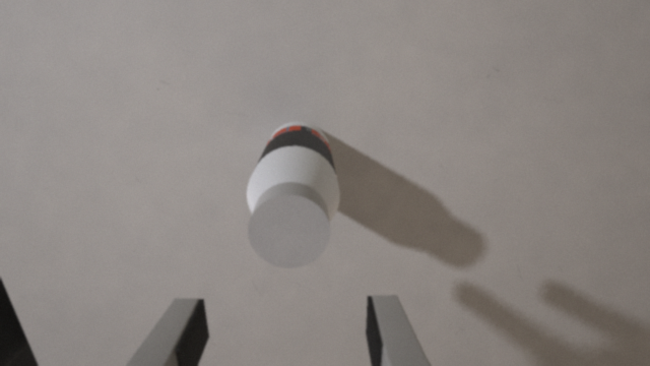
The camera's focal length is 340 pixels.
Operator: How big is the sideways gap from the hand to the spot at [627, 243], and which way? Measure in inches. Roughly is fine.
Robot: From here, 10 inches right.
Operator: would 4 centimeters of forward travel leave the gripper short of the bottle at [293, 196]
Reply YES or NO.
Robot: NO
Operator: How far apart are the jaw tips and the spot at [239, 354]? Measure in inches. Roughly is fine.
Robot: approx 9 inches
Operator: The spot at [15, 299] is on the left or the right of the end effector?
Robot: Left.
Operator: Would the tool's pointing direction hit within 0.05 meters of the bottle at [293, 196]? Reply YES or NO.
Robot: YES
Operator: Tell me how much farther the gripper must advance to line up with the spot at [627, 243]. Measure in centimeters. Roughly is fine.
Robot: The spot at [627, 243] is 15 centimeters ahead.
